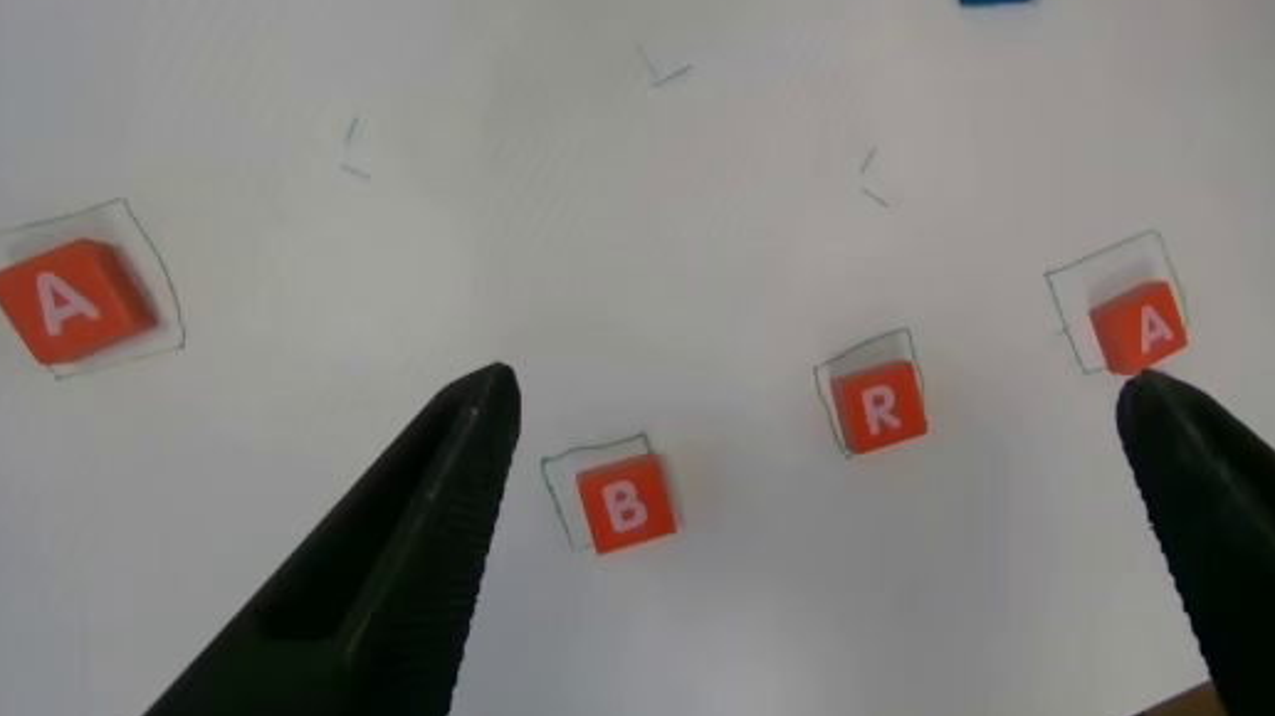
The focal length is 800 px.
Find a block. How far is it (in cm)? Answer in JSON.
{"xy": [65, 292], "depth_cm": 24.2}
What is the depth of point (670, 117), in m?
0.29
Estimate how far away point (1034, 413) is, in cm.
33.4
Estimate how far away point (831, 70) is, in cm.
30.0
